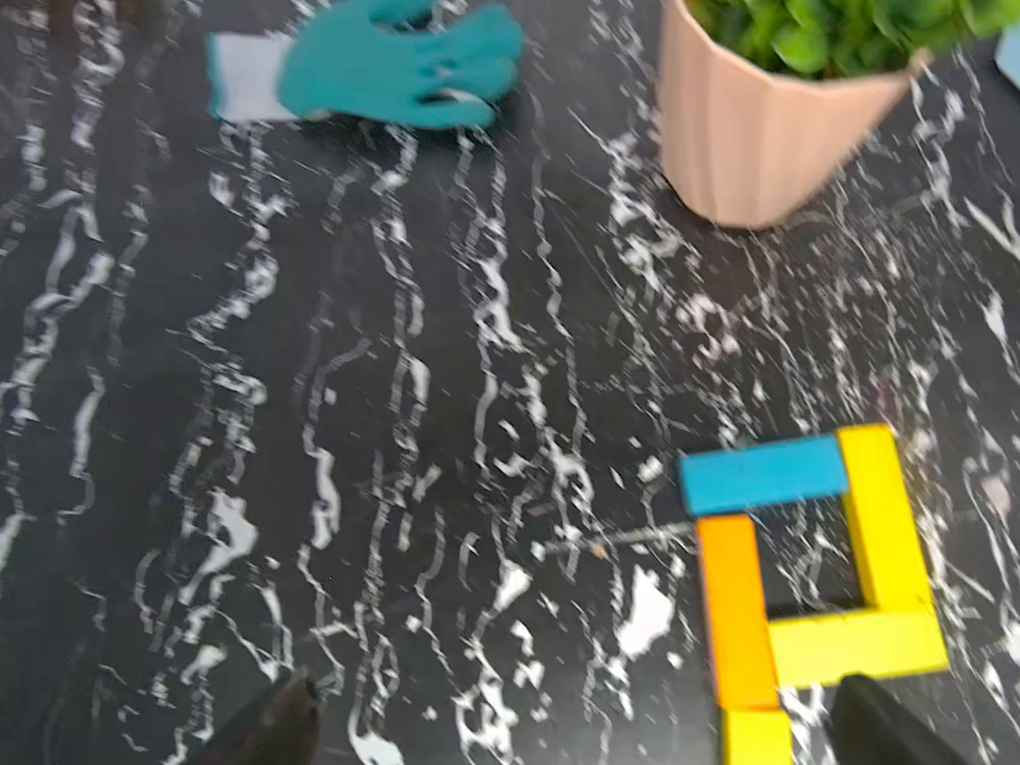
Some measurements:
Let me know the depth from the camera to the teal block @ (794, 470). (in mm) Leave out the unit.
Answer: 298
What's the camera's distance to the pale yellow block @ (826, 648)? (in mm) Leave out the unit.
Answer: 271
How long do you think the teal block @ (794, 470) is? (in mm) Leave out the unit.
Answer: 93
